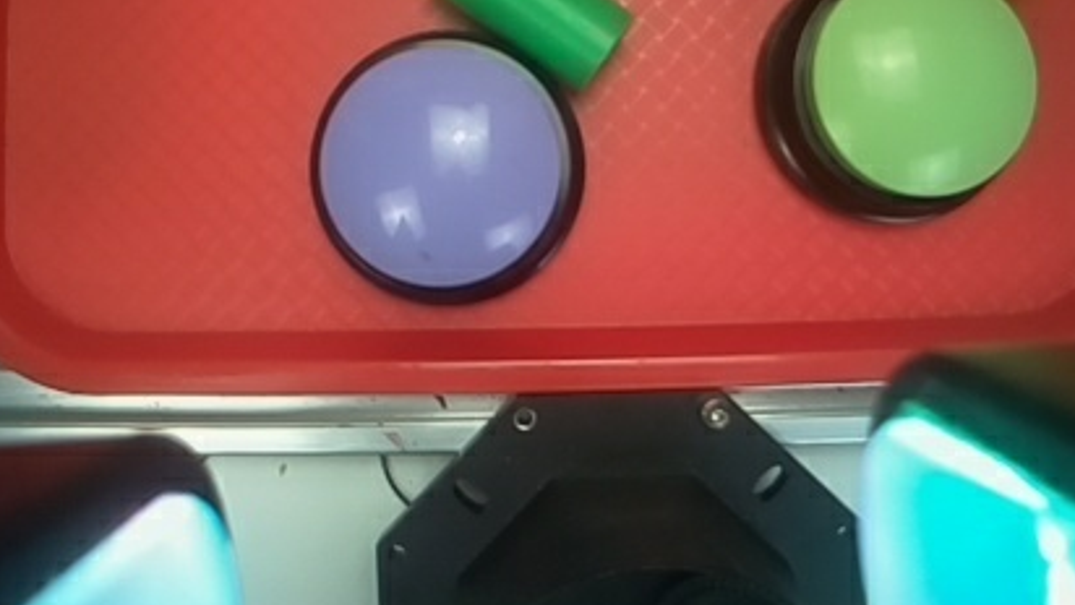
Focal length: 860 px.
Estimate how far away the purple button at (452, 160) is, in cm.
25.4
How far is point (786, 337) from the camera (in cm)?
28.0
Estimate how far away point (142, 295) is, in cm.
28.1
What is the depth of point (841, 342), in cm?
27.9
